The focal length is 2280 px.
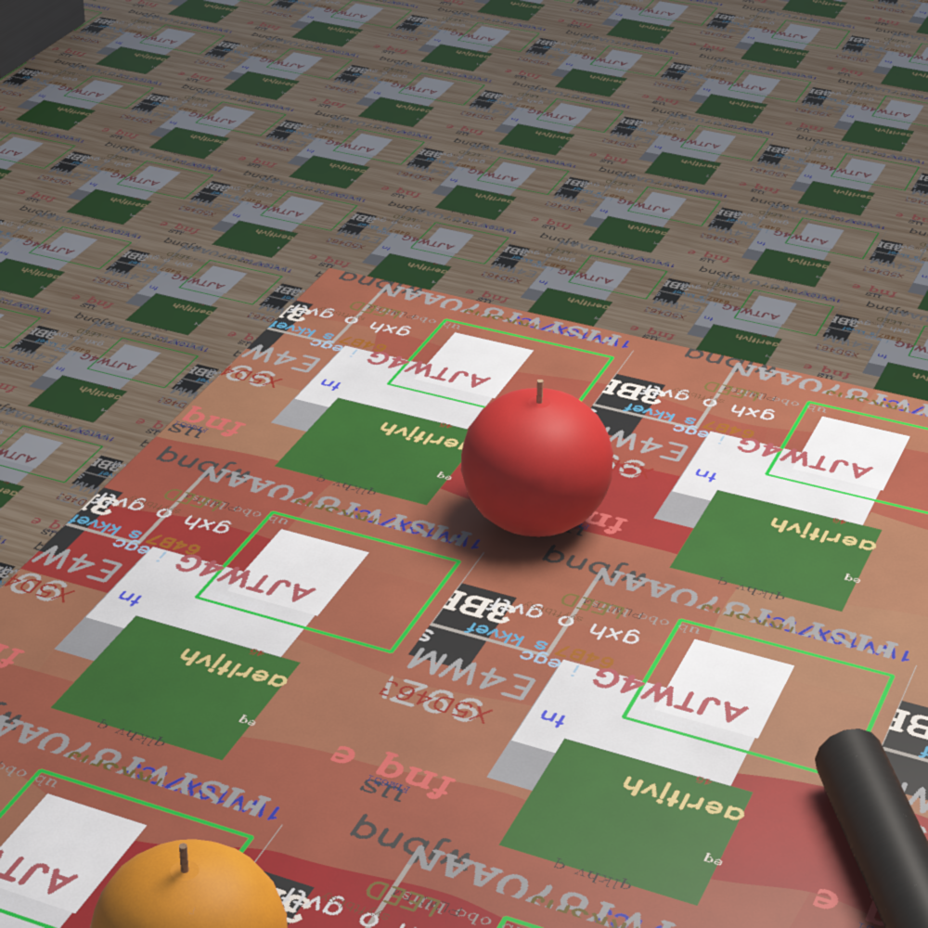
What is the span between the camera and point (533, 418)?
3.041 feet

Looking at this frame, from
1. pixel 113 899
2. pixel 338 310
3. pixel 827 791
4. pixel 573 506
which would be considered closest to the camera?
pixel 113 899

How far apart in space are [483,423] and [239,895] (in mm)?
289

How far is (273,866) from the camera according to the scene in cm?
78.8

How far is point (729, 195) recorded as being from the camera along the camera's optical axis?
8.661ft

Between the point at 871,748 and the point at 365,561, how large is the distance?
0.23 m

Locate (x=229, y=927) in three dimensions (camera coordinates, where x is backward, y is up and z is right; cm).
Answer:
(-69.4, -14.1, -7.1)

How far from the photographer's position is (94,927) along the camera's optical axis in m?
0.71

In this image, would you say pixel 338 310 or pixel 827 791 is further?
pixel 338 310

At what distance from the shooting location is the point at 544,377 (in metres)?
1.06

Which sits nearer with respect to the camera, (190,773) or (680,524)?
(190,773)

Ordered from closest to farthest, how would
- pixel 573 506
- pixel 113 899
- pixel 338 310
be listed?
pixel 113 899 < pixel 573 506 < pixel 338 310

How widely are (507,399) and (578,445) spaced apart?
38 millimetres

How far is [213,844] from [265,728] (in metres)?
0.13

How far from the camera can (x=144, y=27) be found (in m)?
3.03

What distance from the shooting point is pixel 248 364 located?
1.07 meters

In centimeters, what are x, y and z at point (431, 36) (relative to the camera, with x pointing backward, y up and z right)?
(-302.1, 56.5, -4.4)

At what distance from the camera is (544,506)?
0.93 meters

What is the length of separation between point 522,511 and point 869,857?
0.23 m

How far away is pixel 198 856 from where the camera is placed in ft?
2.33

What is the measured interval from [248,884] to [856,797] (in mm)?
219

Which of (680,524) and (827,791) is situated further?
(680,524)

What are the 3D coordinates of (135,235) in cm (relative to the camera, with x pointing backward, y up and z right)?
(-253.5, 25.4, -36.5)
